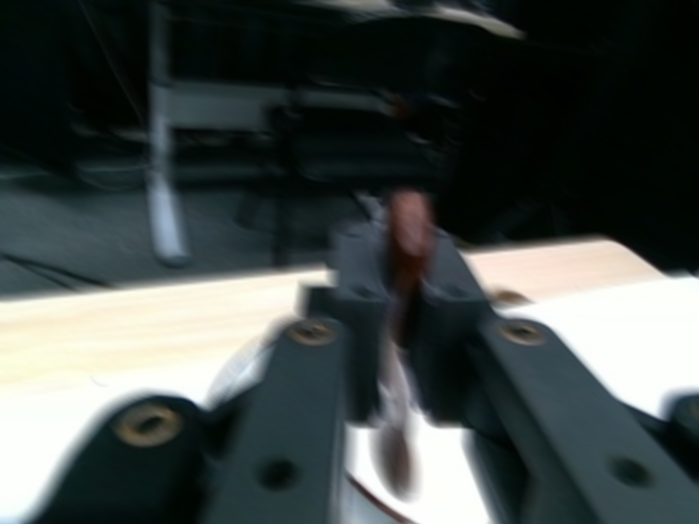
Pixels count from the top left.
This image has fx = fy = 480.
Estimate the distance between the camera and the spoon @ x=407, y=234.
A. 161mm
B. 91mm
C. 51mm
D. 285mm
B
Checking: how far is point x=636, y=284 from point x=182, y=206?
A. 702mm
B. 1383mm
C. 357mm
B
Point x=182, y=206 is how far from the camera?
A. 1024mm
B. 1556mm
B
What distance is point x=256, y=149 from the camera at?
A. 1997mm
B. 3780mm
A
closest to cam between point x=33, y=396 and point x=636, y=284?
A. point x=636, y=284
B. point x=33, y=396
B
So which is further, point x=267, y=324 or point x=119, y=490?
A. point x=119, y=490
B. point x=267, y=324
B
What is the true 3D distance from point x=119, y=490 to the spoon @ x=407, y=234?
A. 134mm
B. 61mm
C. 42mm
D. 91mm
B
